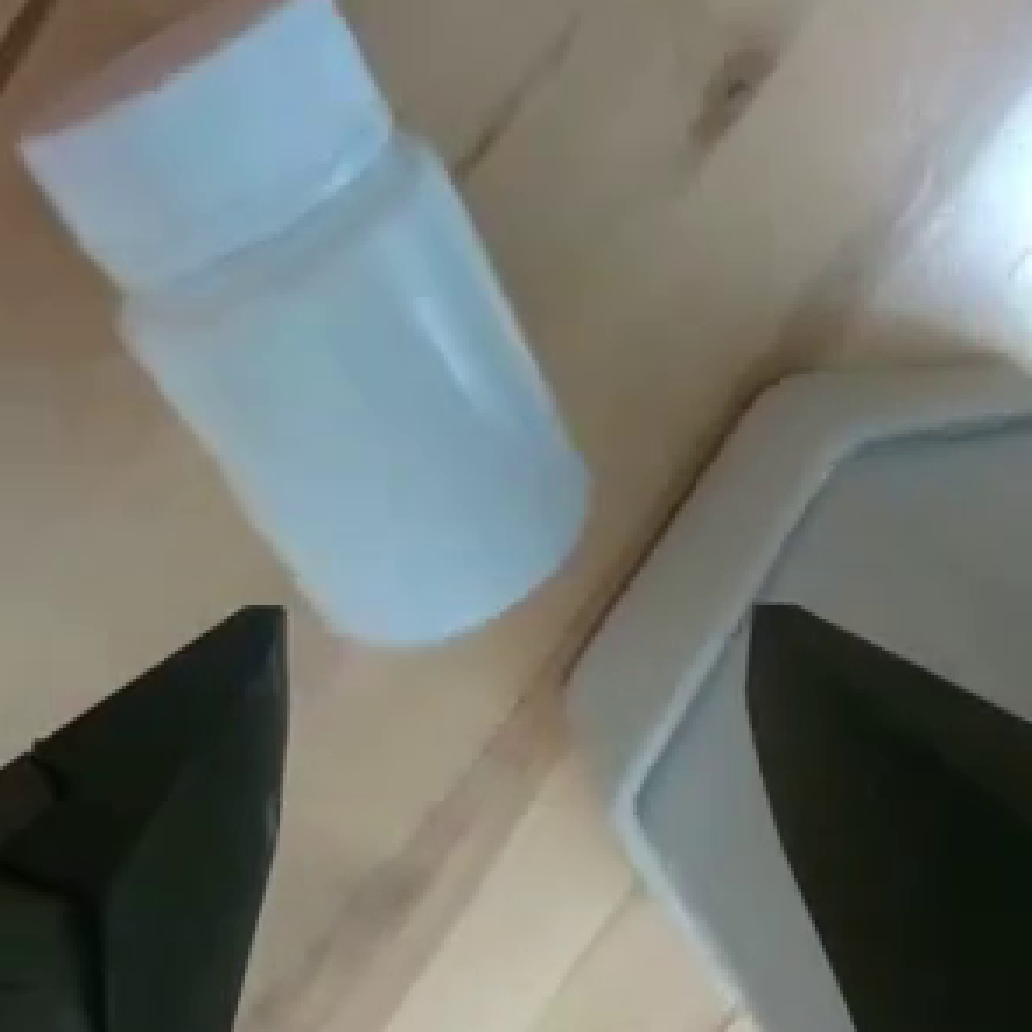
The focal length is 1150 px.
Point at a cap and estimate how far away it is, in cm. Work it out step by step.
Position in the image: (222, 131)
Opposite edges: (60, 220), (361, 56)
Span in pixels = sqrt((361 - 60)^2 + (220 - 56)^2) = 343 px
Physical span: about 3.5 cm
Distance = focal length * physical span / span in pixels = 1150 * 3.5 / 343 = 11.7 cm
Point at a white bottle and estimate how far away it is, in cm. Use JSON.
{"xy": [271, 218], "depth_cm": 11.2}
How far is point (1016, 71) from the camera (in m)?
0.189
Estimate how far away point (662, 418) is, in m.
0.185
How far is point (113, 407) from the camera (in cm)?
14.7
